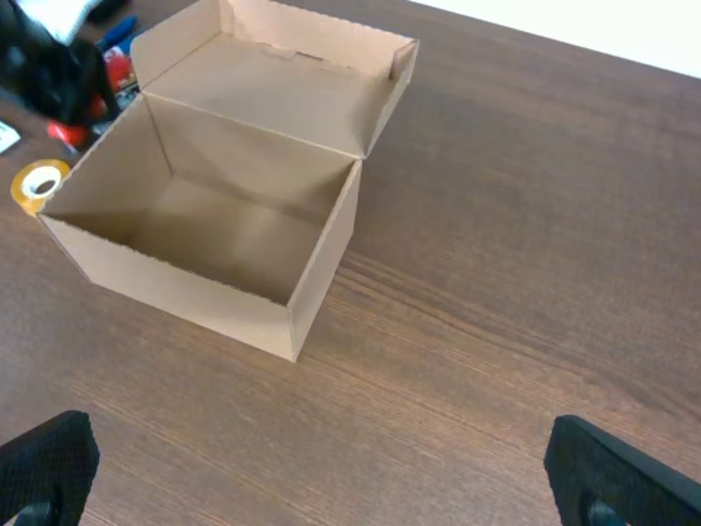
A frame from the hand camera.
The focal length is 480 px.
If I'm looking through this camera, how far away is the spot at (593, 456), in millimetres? 82 mm.
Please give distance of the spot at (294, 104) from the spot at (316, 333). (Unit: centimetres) 19.0 cm.
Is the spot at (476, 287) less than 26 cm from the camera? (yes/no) No.
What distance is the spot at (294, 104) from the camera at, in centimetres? 38.8 cm.
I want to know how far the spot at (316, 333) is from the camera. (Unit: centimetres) 38.9 cm.
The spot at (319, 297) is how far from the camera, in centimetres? 37.8 cm.
